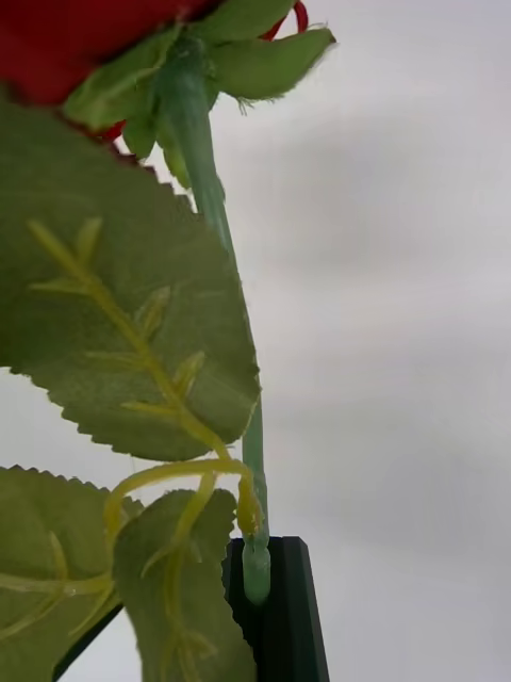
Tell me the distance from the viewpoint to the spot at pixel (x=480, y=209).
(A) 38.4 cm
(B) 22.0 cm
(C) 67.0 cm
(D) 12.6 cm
B
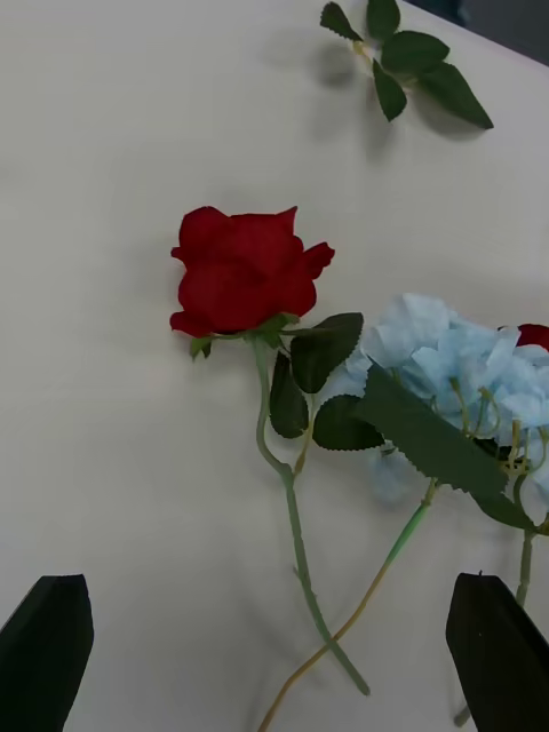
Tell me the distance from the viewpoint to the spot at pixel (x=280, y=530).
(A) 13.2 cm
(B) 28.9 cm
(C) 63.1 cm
B
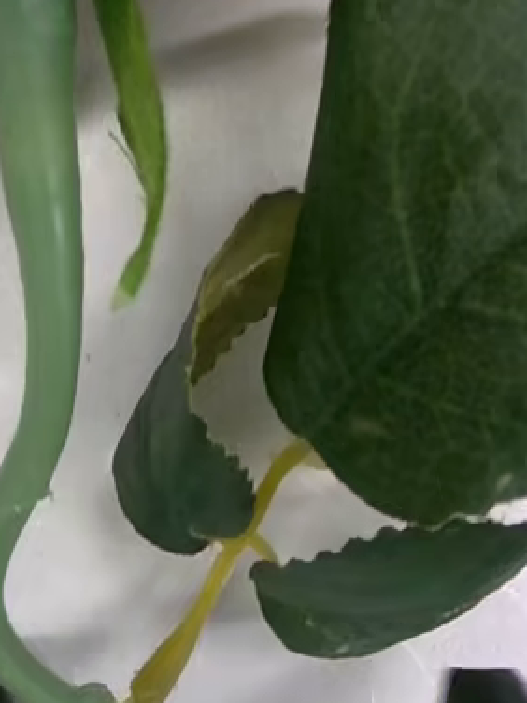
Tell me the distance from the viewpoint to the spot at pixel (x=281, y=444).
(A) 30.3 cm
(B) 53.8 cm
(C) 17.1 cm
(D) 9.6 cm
D
